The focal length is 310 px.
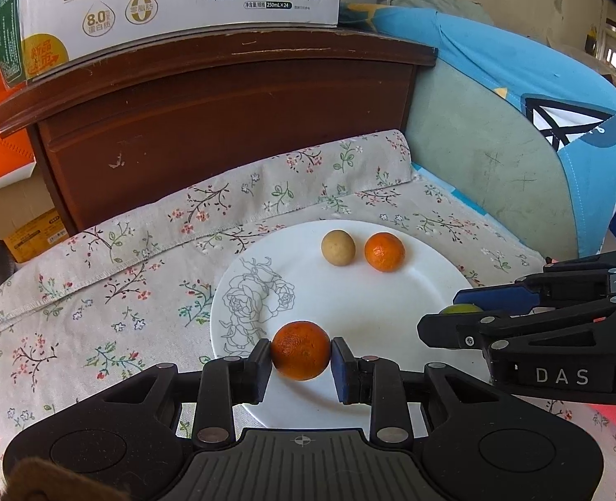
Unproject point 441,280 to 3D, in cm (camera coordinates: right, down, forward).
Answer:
(11.2, 2.4, 23.8)

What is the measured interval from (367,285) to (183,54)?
0.235 meters

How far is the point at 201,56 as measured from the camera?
0.198 meters

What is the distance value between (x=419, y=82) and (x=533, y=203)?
0.227 meters

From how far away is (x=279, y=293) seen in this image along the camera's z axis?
224mm

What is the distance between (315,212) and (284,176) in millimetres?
48

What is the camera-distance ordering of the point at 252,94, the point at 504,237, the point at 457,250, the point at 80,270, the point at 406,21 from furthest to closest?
the point at 406,21 > the point at 504,237 > the point at 457,250 > the point at 252,94 > the point at 80,270

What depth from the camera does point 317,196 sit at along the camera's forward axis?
328mm

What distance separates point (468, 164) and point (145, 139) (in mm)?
377

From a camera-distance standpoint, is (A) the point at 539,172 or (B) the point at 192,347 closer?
(B) the point at 192,347

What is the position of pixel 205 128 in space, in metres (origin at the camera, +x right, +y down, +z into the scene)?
(-0.094, -0.114, 0.257)

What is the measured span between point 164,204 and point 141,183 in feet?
0.122

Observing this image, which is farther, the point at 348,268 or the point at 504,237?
the point at 504,237

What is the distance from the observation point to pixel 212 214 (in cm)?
26.8

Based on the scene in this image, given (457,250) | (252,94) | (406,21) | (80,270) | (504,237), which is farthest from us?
(406,21)

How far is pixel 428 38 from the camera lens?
0.326m

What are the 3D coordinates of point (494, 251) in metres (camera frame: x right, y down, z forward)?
(0.206, -0.002, 0.294)

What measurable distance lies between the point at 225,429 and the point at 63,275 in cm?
24.5

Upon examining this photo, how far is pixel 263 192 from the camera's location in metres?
0.295

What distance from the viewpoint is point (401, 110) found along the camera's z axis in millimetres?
385

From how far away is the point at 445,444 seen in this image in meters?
0.052

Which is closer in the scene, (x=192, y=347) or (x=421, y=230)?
(x=192, y=347)

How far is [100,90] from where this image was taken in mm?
168
